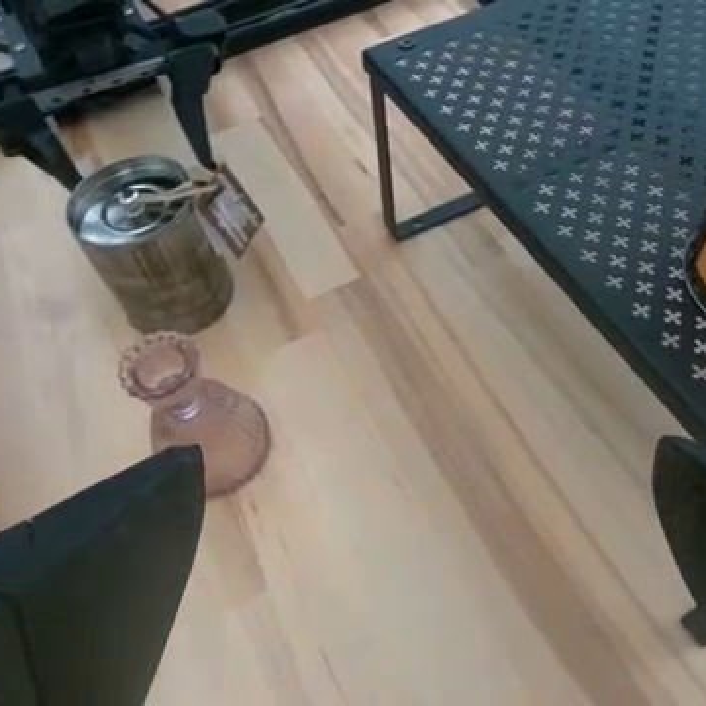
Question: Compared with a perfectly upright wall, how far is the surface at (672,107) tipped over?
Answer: 90 deg

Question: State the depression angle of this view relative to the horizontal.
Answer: 56 deg

